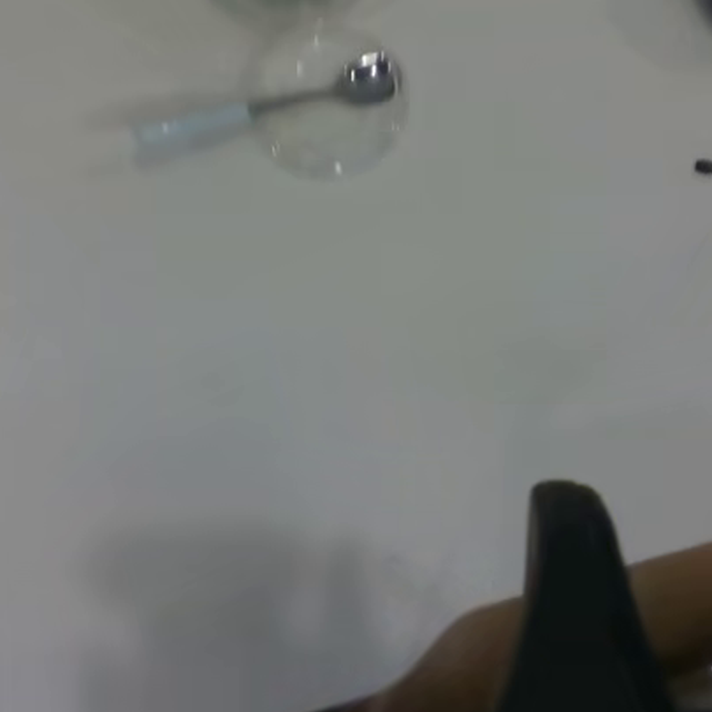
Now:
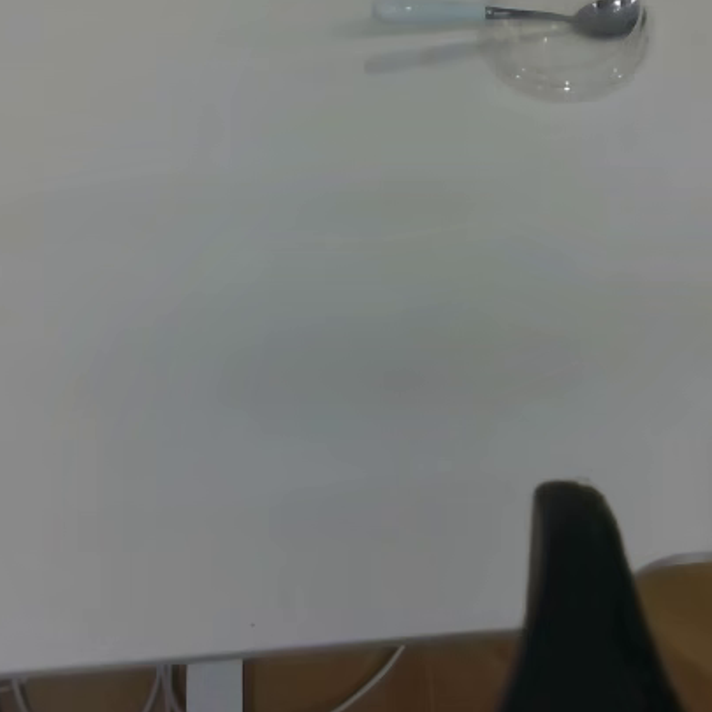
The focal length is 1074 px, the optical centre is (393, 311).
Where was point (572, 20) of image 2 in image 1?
[333, 93]
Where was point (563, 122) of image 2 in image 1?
[338, 201]
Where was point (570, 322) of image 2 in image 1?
[369, 407]
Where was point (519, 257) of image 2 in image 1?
[316, 350]
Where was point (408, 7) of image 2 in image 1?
[169, 89]
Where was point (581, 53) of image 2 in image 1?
[346, 123]
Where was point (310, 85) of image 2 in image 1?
[84, 192]
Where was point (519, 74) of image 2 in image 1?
[290, 154]
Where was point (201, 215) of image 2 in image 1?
[2, 354]
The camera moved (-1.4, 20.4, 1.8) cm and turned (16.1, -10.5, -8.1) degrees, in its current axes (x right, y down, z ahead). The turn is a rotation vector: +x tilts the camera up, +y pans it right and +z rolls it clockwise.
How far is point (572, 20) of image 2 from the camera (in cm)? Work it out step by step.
In image 1: (333, 93)
Lens distortion: small
Without the rotation = (333, 93) rotated by (-16.1, 10.5, 8.1) degrees = (540, 405)
Disparity in y = 405 - 20 = 385 px
Pixels from centre = 405 - 311 = 94 px
Depth = (focal length · move down - pixels from centre · move ahead) / disparity = (1074 · 20.4 - 94 · 1.8) / 385 = (21909.6 - 169.2) / 385 = 21740.4 / 385 = 56.5 cm
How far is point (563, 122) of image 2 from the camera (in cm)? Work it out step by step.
In image 1: (338, 201)
Lens distortion: small
Without the rotation = (338, 201) rotated by (-16.1, 10.5, 8.1) degrees = (531, 513)
Disparity in y = 513 - 122 = 391 px
Pixels from centre = 513 - 311 = 202 px
Depth = (focal length · move down - pixels from centre · move ahead) / disparity = (1074 · 20.4 - 202 · 1.8) / 391 = (21909.6 - 363.6) / 391 = 21546 / 391 = 55.1 cm
